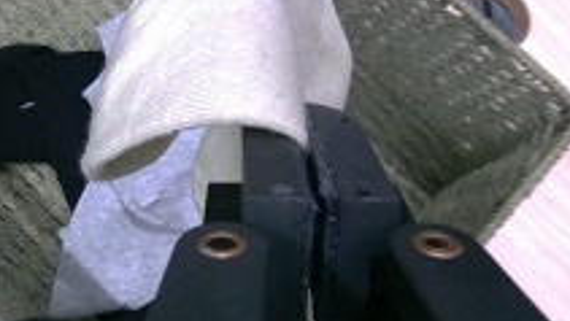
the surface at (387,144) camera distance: 0.380 m
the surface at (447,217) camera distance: 0.320 m
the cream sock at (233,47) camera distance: 0.108 m
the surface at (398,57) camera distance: 0.350 m
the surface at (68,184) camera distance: 0.341 m
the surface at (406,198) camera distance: 0.377 m
